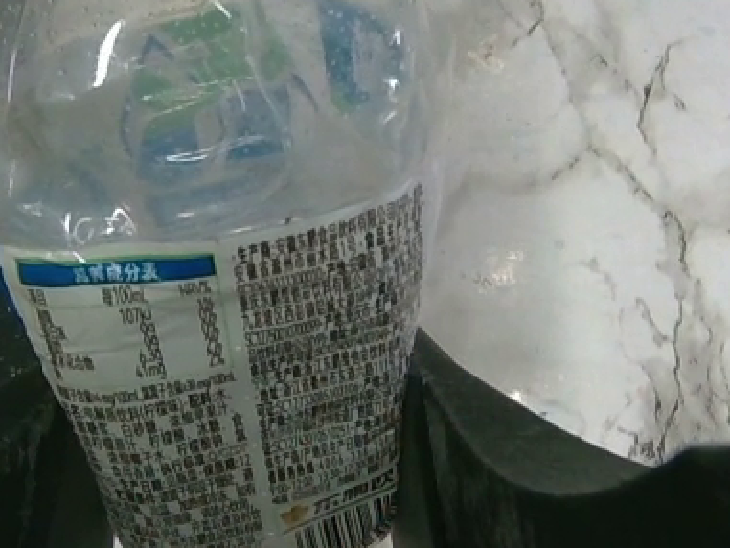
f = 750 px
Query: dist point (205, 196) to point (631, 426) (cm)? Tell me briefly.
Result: Between point (205, 196) and point (631, 426), the distance is 20 centimeters.
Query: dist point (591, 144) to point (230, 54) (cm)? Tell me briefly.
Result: Between point (591, 144) and point (230, 54), the distance is 18 centimeters.
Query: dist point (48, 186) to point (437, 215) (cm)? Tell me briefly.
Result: Between point (48, 186) and point (437, 215), the distance is 17 centimeters.
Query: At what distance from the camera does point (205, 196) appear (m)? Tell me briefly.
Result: Along the camera's viewing axis, point (205, 196) is 0.08 meters out.
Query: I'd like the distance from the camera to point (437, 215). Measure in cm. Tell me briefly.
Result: From where the picture was taken, point (437, 215) is about 23 centimeters away.
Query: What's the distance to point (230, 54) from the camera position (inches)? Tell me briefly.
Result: The camera sees point (230, 54) at a depth of 3 inches.
